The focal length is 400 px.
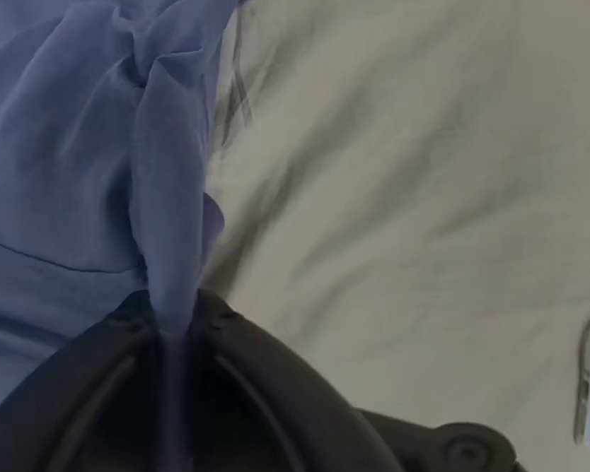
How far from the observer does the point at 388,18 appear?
22.0 cm

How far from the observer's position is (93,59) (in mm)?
169

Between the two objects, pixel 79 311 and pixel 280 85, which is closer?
pixel 79 311

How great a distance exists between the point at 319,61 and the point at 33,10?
17.5 centimetres

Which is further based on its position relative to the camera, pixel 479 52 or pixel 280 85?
pixel 479 52

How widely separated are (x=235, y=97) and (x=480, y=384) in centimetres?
19.3

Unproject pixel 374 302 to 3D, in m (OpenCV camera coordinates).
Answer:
(0.037, 0.031, 0.187)

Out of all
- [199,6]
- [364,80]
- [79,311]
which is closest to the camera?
[79,311]

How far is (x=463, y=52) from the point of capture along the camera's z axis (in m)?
0.225

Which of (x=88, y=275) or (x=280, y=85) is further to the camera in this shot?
(x=280, y=85)

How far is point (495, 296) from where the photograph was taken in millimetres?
198

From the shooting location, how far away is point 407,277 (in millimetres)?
192

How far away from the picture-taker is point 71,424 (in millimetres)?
60

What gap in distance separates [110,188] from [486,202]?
0.190 m

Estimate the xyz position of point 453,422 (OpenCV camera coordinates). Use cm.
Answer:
(8.2, 9.3, 18.4)

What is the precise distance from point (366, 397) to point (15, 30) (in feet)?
0.894

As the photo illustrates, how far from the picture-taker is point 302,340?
0.179m

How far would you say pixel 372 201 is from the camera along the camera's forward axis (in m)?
0.195

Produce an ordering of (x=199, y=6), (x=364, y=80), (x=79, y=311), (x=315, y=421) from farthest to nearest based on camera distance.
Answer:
1. (x=364, y=80)
2. (x=199, y=6)
3. (x=79, y=311)
4. (x=315, y=421)

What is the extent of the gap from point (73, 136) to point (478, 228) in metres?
0.208

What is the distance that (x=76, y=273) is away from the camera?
160 millimetres

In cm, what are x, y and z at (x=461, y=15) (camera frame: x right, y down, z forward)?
(12.1, -13.4, 23.2)
